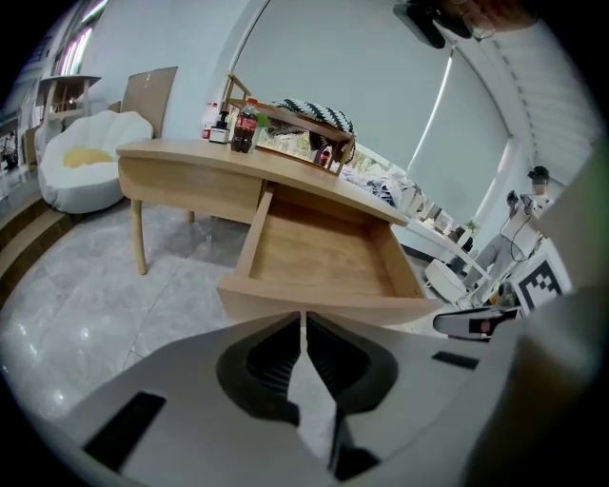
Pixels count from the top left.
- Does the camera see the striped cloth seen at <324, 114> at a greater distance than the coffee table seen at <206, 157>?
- yes
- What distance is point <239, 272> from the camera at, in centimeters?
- 14.0cm
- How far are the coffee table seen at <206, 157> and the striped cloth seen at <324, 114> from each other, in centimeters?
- 60.0cm
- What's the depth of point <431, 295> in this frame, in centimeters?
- 98.1cm
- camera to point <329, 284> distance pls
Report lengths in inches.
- 10.0in
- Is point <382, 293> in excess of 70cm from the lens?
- no
